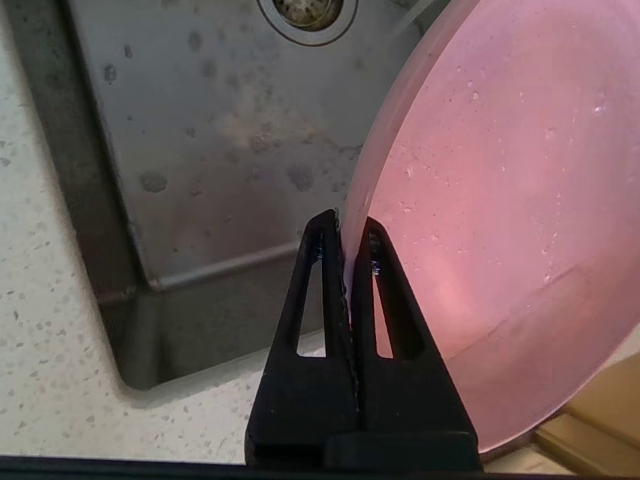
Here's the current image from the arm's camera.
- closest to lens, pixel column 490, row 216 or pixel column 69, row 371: Pixel column 490, row 216.
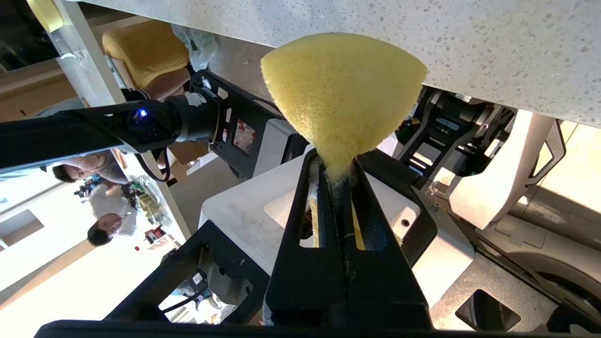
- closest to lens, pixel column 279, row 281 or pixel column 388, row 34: Pixel column 279, row 281.
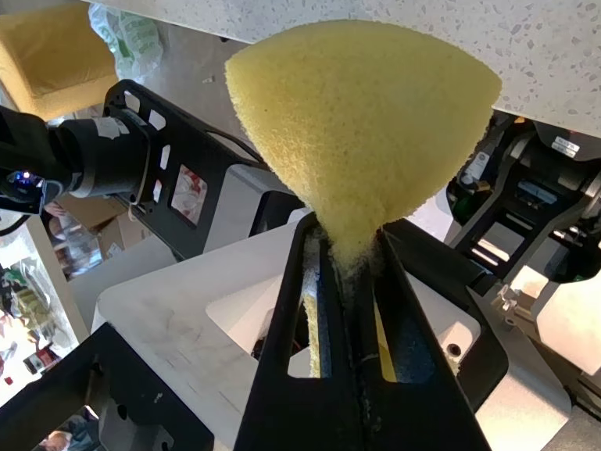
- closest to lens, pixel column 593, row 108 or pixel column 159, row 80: Pixel column 593, row 108.
